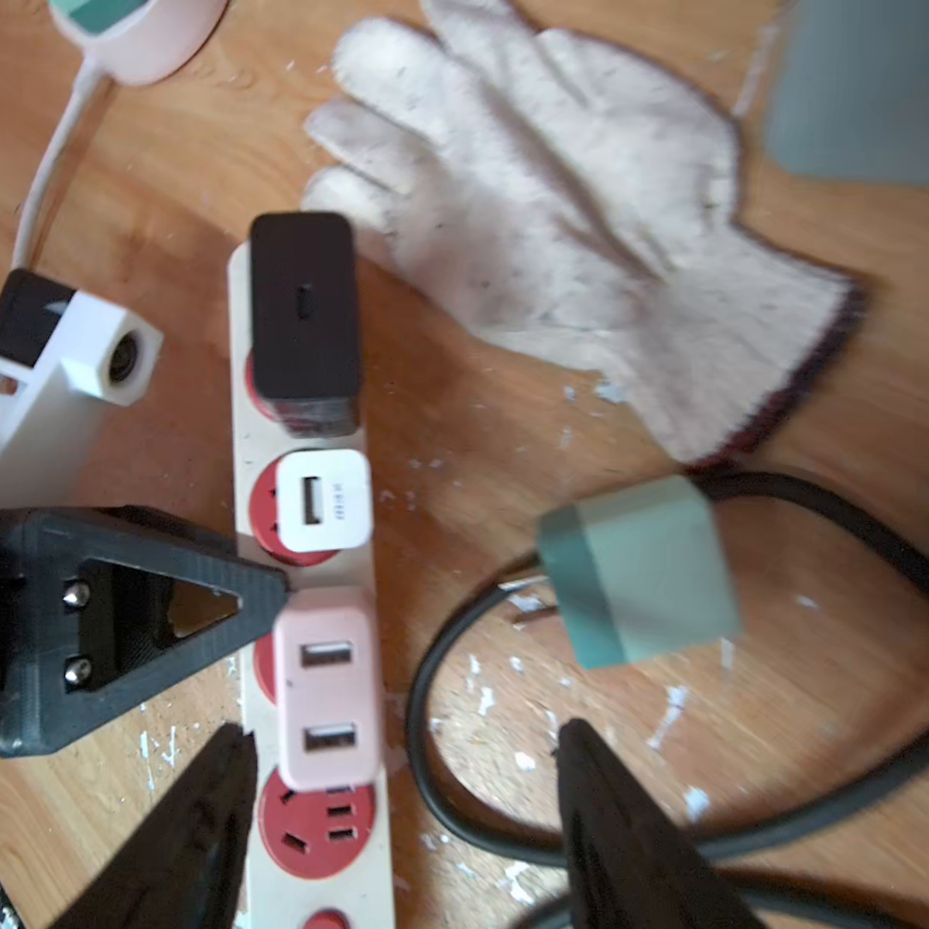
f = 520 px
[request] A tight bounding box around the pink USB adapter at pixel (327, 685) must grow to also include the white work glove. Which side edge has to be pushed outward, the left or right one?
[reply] right
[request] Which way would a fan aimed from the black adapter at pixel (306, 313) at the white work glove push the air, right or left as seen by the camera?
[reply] right
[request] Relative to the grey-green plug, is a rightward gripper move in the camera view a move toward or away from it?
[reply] toward
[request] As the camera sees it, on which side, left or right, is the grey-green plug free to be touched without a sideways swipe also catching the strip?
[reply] right
